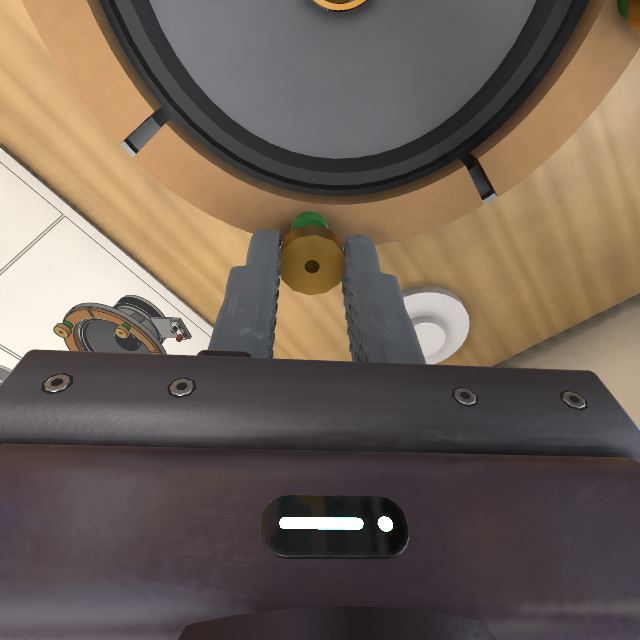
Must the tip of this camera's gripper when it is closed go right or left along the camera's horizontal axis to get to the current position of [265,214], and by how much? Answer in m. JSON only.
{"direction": "left", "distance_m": 0.020}

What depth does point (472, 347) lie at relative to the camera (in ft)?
1.188

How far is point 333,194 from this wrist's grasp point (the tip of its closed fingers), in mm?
36

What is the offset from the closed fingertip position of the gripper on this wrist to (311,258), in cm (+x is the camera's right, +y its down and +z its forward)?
(0.0, 0.3, -1.0)

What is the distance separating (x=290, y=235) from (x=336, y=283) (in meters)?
0.025

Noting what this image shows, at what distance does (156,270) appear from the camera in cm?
30.7

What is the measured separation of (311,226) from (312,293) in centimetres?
2.6

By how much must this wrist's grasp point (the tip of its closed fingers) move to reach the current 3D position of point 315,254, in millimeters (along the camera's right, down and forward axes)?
(2, 2, -11)

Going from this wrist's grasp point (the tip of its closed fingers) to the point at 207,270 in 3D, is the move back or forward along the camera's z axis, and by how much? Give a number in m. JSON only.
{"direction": "forward", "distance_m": 0.147}

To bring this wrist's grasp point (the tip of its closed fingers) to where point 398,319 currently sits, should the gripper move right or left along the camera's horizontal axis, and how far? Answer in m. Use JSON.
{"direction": "right", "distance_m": 0.025}

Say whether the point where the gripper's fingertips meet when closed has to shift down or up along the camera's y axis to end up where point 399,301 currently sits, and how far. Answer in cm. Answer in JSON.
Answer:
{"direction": "down", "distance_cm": 2.0}

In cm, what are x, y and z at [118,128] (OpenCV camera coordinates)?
(-7.5, -7.2, 15.3)

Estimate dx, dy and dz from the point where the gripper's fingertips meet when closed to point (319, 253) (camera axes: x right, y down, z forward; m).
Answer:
(0.003, 0.001, -0.011)

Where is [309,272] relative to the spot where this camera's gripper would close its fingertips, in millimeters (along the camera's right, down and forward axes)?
(-1, 8, -6)

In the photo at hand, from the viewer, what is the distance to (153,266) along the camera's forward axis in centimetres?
30.5

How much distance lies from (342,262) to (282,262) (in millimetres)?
22

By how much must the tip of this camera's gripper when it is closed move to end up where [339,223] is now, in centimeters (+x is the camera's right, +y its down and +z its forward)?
(1.2, -1.6, 1.6)

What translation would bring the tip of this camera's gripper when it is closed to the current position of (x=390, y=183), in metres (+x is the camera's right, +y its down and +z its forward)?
(0.034, -0.034, 0.016)

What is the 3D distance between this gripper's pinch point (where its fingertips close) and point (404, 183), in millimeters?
55

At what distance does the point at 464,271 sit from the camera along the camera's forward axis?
31.5 cm
